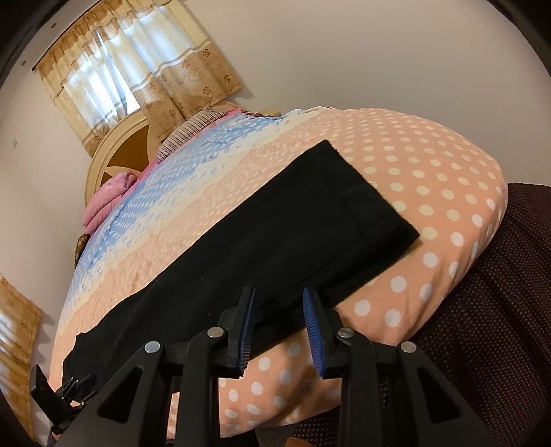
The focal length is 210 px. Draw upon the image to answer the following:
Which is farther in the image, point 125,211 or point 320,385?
point 125,211

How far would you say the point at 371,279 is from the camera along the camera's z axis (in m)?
0.121

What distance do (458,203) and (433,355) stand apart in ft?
0.381

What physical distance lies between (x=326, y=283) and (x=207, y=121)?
1619 mm

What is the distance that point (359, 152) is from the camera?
0.194 meters

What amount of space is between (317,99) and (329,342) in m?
1.988

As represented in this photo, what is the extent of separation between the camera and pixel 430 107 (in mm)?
718

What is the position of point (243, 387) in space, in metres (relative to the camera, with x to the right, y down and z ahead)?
(-0.024, 0.107, 0.121)

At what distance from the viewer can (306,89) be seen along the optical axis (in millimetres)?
1561

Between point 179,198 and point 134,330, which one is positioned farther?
point 179,198

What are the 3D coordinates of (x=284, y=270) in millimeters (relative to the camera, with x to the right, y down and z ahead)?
(5, 23, 145)

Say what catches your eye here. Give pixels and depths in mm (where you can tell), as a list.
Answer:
- dark maroon dotted cloth [510,309]
- round wooden headboard [117,165]: 1467 mm
- curtained window [114,79]

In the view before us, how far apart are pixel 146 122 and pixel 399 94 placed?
75.77 inches

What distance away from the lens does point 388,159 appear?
16.8 centimetres

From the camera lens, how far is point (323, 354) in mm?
68

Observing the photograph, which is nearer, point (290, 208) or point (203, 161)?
point (290, 208)

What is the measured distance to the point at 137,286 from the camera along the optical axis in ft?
1.018

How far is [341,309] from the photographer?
12.2 cm
